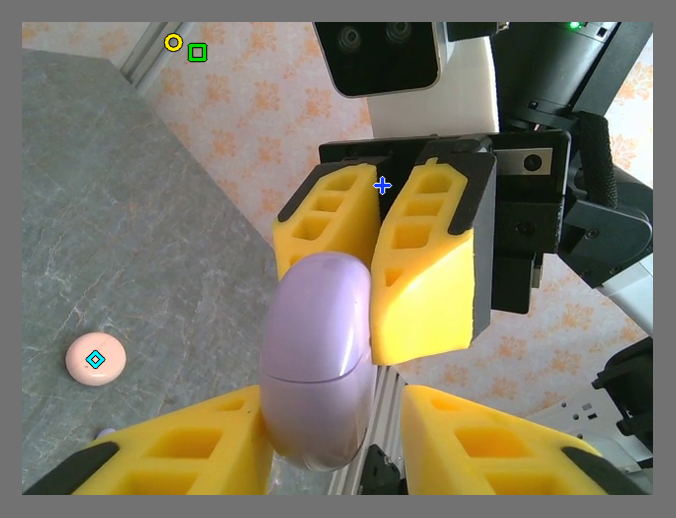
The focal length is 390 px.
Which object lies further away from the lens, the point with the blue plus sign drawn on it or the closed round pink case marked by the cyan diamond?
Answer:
The closed round pink case marked by the cyan diamond
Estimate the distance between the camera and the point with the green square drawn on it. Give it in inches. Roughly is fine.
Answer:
~27 inches
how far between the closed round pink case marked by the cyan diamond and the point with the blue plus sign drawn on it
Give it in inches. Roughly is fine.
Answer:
~13 inches
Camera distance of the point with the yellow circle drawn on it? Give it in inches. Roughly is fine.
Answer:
~27 inches
